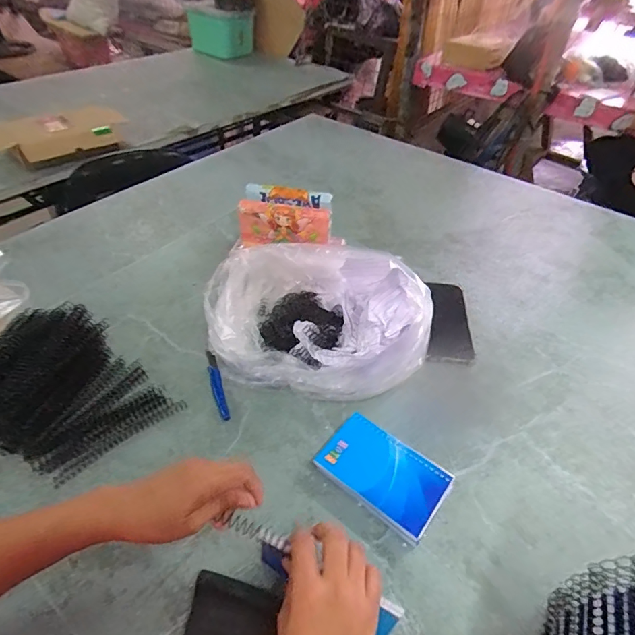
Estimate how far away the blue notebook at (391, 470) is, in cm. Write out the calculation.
Opposite edges: (332, 435), (436, 512)
True span ≈ 14.3 cm
Apparent span = √((436 - 332)² + (512 - 435)²) = 129 px
Focal length ≈ 440 px
Distance = focal length × true span / apparent span = 440 × 14.3 / 129 = 48.8 cm
